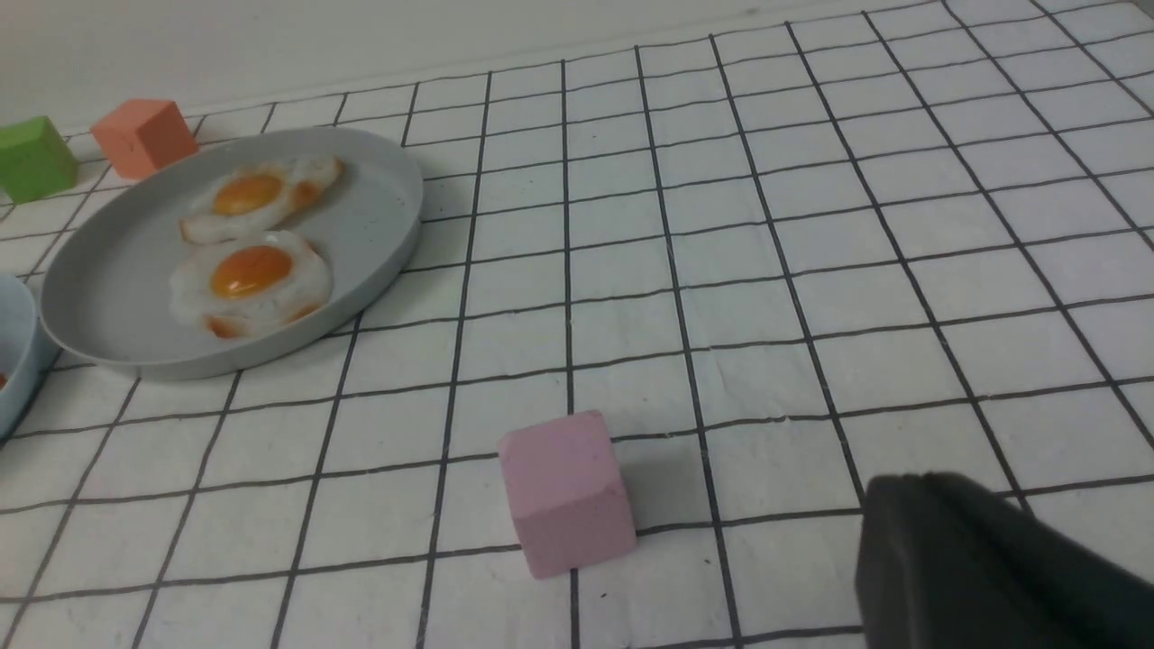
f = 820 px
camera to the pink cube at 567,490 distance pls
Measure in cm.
Approx. 24.2 cm
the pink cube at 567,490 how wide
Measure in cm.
Approx. 3.5 cm
